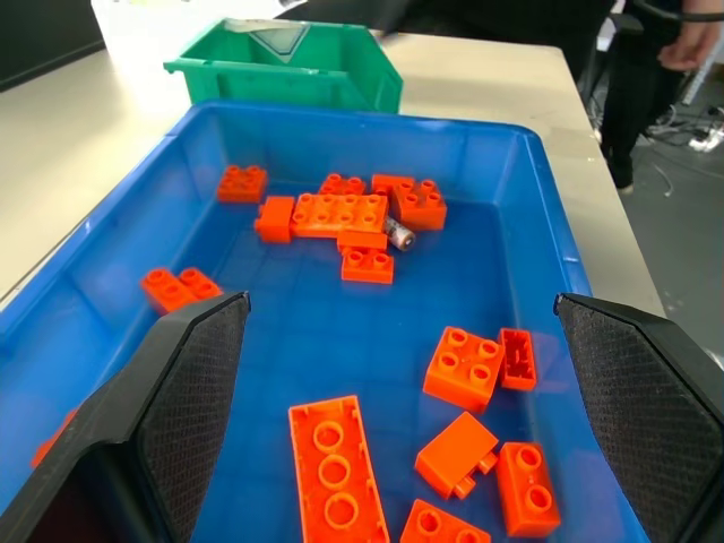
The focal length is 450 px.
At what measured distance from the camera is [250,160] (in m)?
0.319

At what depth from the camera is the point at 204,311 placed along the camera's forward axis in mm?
79

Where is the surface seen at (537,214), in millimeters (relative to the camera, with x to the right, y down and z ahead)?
(92, -33, 233)

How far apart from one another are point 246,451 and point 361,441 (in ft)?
0.157

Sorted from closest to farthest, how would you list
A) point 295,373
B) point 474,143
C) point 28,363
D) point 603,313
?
point 603,313 → point 28,363 → point 295,373 → point 474,143

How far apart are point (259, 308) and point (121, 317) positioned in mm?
67

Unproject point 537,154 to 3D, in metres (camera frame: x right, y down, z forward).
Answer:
(0.105, -0.073, 0.265)

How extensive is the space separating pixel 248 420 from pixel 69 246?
0.107 meters

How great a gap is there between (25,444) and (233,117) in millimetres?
222

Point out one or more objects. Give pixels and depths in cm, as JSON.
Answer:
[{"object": "long brick", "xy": [343, 209], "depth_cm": 27.6}]

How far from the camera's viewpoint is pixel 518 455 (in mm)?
167

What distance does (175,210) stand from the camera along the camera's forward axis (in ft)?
0.861

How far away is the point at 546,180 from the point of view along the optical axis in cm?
24.5

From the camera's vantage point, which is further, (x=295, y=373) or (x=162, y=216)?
(x=162, y=216)

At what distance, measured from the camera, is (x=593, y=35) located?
0.738m

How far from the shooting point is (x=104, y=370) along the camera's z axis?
20.5cm

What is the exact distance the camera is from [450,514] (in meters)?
0.168
